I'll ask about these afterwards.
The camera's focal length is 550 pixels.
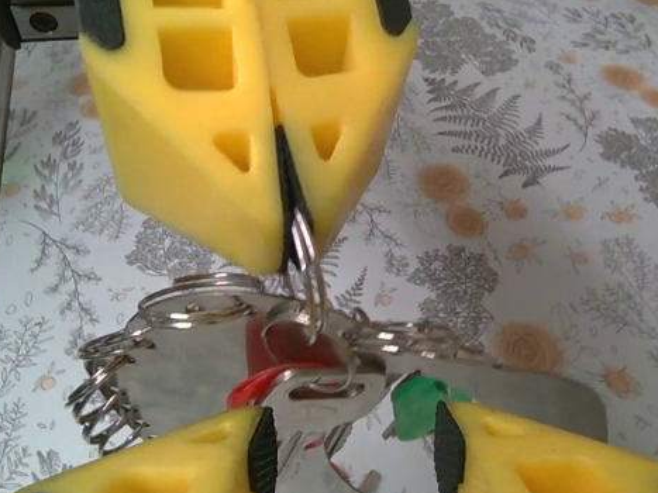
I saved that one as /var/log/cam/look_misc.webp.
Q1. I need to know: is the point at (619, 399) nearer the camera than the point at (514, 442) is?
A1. Nope

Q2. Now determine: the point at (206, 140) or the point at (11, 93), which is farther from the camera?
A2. The point at (11, 93)

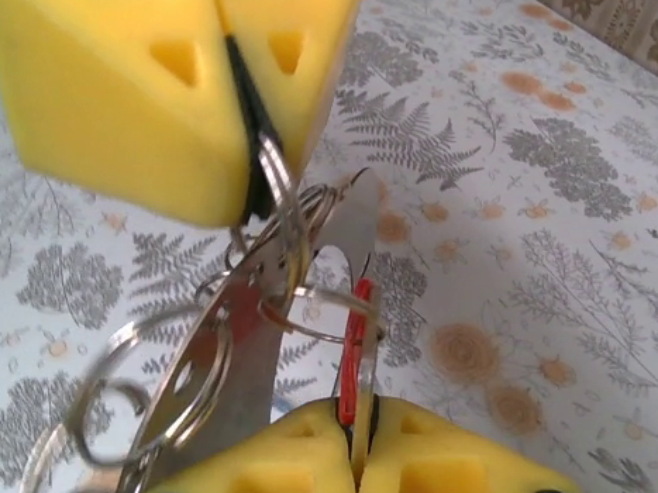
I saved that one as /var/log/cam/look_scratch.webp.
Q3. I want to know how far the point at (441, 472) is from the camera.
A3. 7.2 cm

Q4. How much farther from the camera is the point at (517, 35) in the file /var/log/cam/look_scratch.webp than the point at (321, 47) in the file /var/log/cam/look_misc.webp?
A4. 51.2 cm

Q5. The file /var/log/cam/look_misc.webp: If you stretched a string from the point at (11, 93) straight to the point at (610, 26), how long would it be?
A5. 59.6 cm

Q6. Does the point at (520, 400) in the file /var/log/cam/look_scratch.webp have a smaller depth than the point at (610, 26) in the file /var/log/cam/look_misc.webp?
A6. Yep

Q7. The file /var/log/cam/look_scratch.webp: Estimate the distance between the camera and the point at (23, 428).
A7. 28.0 cm

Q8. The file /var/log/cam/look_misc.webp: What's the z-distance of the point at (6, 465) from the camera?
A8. 29.3 cm

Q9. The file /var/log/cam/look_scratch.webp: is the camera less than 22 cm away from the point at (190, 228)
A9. Nope

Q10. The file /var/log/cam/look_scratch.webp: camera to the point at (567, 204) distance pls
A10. 41.4 cm

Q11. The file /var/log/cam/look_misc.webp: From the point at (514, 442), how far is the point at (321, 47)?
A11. 6.6 cm

